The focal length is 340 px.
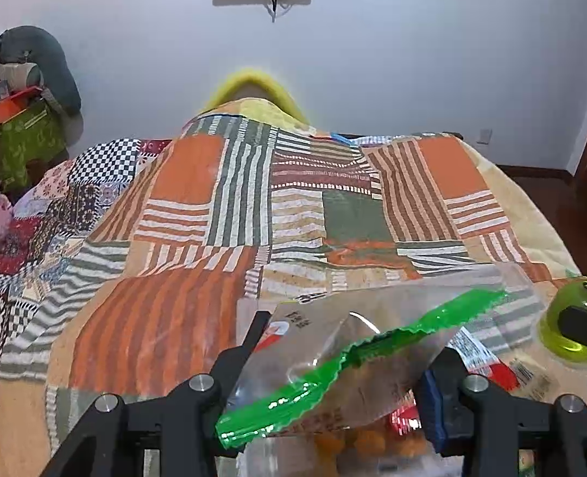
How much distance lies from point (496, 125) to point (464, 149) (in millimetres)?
1290

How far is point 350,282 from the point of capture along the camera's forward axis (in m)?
0.381

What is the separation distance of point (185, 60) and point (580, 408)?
62.17 inches

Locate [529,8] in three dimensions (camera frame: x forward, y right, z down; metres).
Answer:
(1.098, 1.180, -1.226)

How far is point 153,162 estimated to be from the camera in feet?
2.089

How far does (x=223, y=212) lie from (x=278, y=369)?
0.481 metres

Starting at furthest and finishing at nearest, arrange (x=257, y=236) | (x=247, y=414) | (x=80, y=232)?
(x=80, y=232)
(x=257, y=236)
(x=247, y=414)

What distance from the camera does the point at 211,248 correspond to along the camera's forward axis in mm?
488

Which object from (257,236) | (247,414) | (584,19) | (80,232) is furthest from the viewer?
(584,19)

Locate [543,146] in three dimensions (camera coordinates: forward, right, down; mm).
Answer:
(1657, 1597, -607)

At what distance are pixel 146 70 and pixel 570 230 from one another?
2319 mm

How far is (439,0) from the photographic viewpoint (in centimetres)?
113.7

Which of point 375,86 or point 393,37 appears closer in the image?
point 393,37

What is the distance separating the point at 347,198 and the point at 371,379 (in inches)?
18.92

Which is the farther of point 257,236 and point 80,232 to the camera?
point 80,232

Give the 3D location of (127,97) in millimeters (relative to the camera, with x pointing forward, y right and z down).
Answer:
(1338, -807, -649)

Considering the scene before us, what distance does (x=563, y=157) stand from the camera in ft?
5.613

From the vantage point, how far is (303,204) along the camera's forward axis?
530mm

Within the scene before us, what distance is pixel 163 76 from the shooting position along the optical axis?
1306 millimetres

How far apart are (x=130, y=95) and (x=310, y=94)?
0.856 m

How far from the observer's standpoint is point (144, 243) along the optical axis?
1.584 feet

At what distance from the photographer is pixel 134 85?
130.9 cm

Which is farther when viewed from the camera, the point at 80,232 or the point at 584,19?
the point at 584,19
